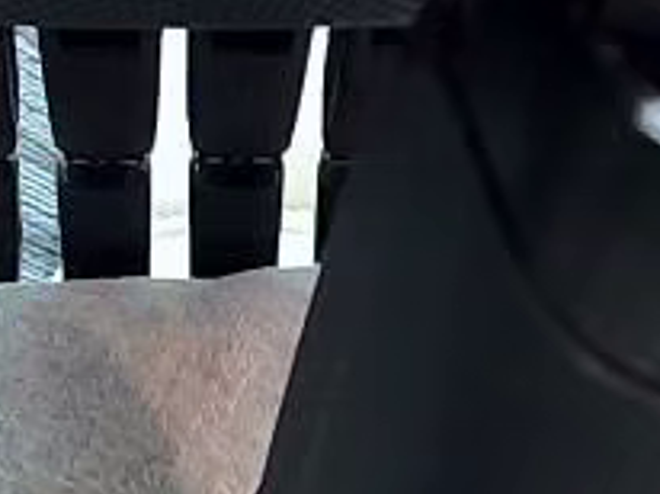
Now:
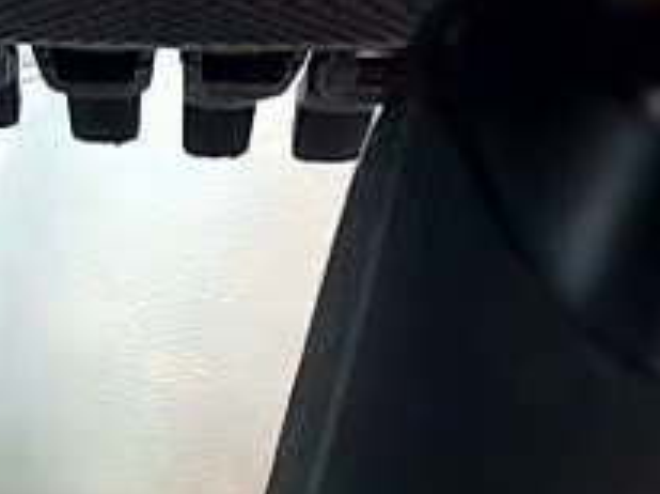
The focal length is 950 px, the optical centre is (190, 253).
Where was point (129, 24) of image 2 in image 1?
on the gripper
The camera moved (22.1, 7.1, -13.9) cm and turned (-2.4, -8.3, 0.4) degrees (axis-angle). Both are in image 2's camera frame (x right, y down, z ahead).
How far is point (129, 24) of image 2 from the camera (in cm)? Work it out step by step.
Same point in image 1: it moves with the camera, so can't triangulate
Depth by eye ≈ 7.8 cm
